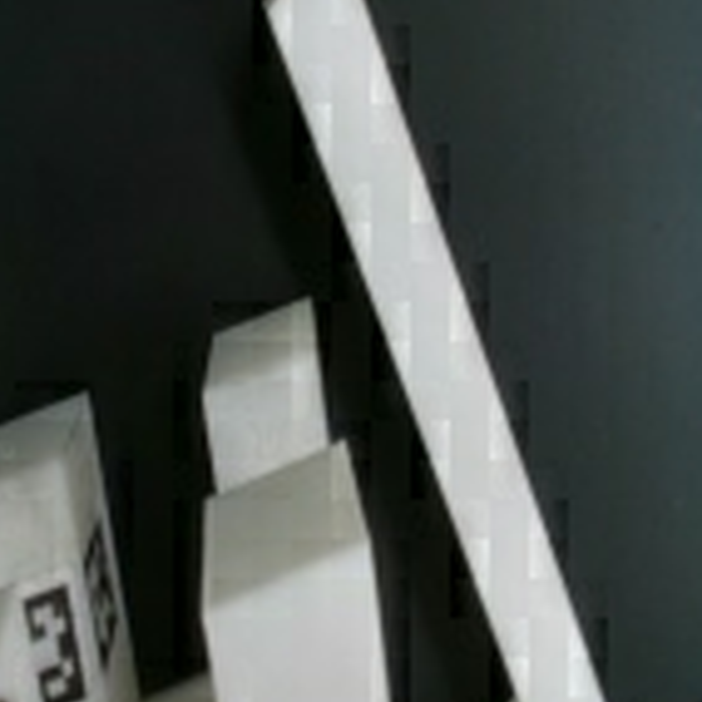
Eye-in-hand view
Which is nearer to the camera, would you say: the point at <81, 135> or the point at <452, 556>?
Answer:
The point at <81, 135>
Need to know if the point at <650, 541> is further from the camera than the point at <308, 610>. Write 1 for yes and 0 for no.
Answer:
1
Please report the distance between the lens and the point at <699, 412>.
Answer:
About 256 millimetres
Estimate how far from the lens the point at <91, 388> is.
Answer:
About 225 millimetres
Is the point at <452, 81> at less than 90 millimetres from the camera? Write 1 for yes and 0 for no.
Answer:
0
